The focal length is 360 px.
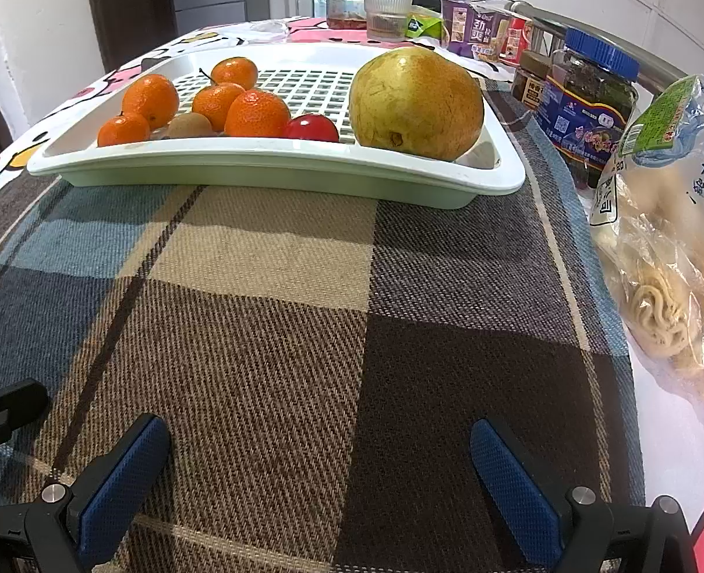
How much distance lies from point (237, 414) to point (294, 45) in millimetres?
355

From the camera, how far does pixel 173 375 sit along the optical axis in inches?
4.45

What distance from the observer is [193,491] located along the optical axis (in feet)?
0.287

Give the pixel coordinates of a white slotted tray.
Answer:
(262, 173)

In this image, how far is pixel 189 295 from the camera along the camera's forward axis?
137 mm

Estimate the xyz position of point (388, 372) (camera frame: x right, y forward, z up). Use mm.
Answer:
(13, 122, -30)

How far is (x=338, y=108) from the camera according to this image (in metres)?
0.244

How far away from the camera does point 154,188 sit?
0.185 m

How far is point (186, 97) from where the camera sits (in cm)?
26.5

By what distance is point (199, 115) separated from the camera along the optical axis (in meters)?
0.184

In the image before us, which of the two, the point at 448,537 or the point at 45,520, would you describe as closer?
the point at 45,520

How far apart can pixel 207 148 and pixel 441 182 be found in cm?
10.6

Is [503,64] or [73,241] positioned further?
[503,64]

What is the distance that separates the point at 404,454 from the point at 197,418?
0.068 m

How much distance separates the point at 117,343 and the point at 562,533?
15.6cm

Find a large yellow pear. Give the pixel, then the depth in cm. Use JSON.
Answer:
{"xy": [416, 103], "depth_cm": 14.3}

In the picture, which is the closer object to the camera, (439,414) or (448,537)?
(448,537)

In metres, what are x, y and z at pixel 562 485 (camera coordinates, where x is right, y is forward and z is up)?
(0.052, 0.065, -0.045)

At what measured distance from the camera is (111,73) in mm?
436
